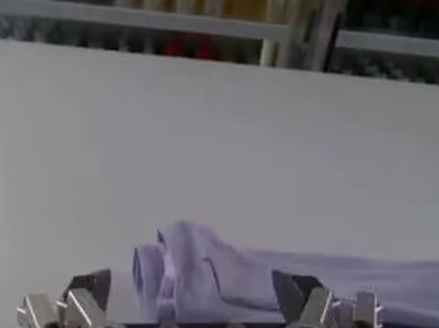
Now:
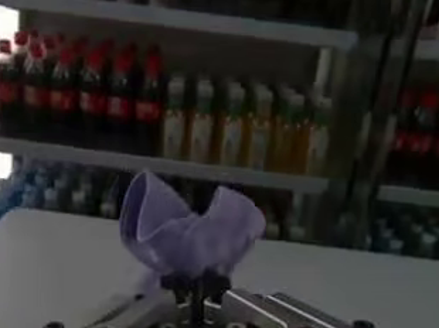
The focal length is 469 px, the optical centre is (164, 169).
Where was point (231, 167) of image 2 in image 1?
[187, 15]
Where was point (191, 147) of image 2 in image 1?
out of view
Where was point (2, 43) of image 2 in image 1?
out of view
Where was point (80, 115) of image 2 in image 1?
out of view
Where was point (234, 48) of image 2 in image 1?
out of view
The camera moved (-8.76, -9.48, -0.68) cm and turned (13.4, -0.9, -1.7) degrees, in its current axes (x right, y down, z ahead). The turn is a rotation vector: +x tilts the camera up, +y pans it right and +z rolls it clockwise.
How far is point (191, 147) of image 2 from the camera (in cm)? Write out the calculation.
Match in image 1: out of view, so can't triangulate
Depth by eye ~ 118.5 cm
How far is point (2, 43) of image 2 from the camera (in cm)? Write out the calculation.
Match in image 1: out of view, so can't triangulate
Depth by eye ~ 118.2 cm
